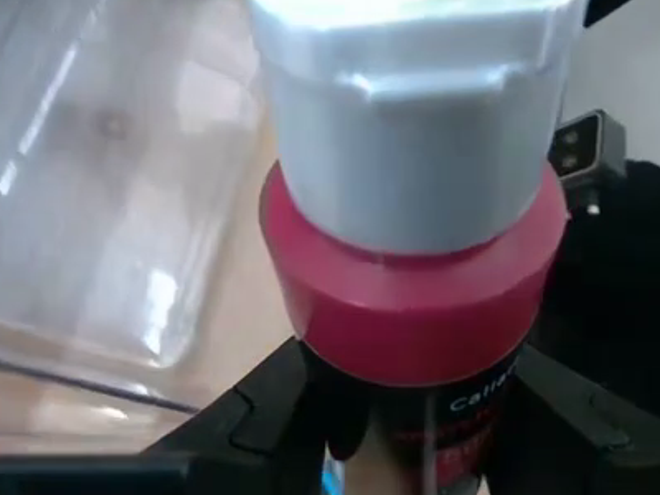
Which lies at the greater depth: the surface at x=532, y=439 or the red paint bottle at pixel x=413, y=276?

The surface at x=532, y=439 lies farther out.

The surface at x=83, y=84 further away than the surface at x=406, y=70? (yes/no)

yes

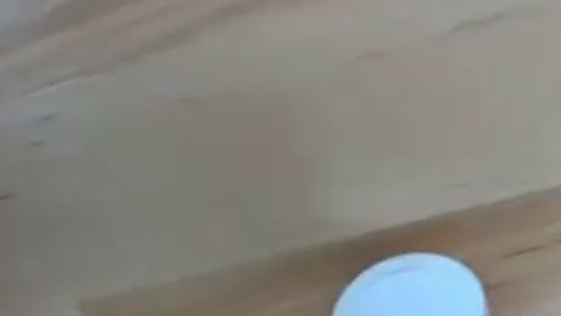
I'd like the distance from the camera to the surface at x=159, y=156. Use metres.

Depth: 0.106m.

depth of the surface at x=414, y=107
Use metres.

The depth is 0.097m.

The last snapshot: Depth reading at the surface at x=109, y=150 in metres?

Close to 0.106m.

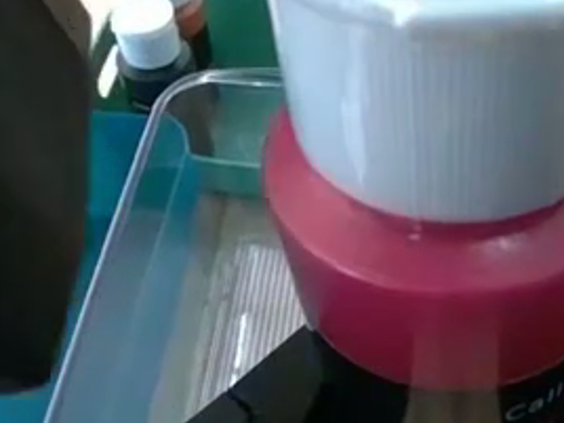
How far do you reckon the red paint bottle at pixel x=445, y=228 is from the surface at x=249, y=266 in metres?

Estimated: 0.298m.

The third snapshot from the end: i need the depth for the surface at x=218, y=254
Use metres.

The surface at x=218, y=254 sits about 0.260m away.

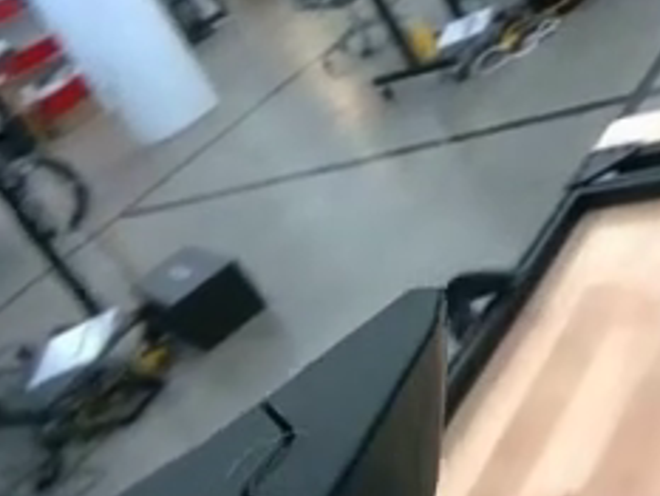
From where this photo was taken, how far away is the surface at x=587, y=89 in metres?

That's 3.690m.

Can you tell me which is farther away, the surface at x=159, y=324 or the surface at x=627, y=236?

I'd go with the surface at x=159, y=324.

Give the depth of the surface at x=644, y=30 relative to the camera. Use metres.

It's 3.958m away.

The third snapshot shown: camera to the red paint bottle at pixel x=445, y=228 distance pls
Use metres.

0.048m, roughly.

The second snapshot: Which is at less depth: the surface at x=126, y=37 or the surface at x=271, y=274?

The closer one is the surface at x=126, y=37.

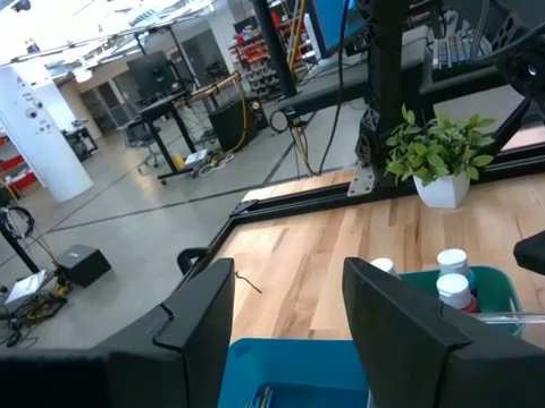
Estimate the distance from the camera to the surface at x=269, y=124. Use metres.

Somewhere near 5.222m.

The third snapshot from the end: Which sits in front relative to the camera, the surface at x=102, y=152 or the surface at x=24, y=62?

Should be the surface at x=24, y=62.

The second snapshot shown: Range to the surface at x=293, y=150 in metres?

Maybe 0.104m.

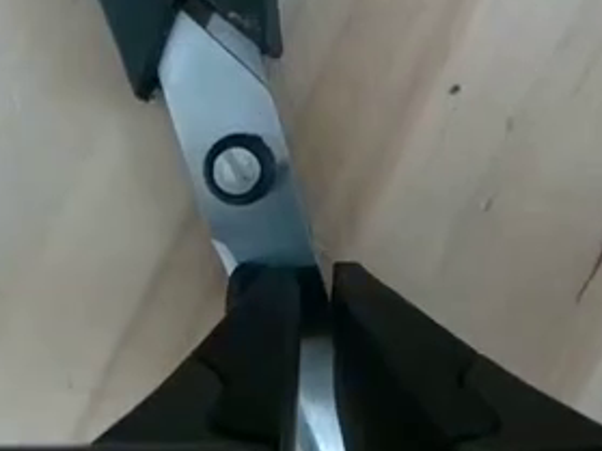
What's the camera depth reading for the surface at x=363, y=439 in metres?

Somewhere near 0.086m.

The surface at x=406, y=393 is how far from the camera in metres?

I'd estimate 0.069m.

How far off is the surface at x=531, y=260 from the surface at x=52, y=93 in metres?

The distance is about 0.065m.

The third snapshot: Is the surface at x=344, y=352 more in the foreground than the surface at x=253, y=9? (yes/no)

yes

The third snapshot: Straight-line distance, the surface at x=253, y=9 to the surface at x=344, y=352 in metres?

Roughly 0.341m in a straight line.

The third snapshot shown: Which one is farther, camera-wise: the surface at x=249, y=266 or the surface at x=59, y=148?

I think the surface at x=249, y=266.

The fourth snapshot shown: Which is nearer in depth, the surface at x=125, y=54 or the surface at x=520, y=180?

The surface at x=520, y=180 sits closer.

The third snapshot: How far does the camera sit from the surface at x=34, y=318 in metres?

Looks like 0.058m.

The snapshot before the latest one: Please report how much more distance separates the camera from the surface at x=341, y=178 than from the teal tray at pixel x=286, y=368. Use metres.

Estimated 0.442m.

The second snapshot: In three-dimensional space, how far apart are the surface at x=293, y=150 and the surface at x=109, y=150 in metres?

Straight line: 0.029m.

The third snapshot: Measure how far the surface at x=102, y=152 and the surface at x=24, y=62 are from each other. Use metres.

Close to 0.262m.

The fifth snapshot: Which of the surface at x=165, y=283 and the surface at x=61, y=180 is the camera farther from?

Looks like the surface at x=61, y=180.

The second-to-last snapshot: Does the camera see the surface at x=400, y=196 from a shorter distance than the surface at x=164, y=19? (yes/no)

yes

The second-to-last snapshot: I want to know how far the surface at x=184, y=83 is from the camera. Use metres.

Close to 4.860m.

